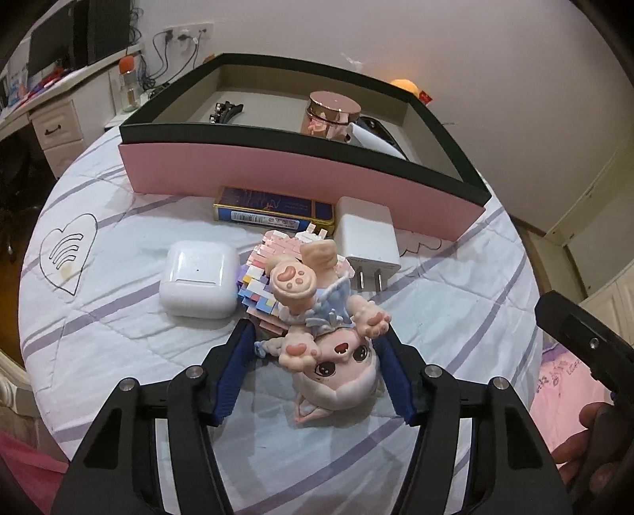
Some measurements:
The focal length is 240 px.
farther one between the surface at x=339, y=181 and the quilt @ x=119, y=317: surface at x=339, y=181
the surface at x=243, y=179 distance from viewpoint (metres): 0.149
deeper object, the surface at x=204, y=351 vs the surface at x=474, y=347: surface at x=474, y=347
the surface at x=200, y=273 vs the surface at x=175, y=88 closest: surface at x=200, y=273
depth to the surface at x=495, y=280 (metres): 0.180
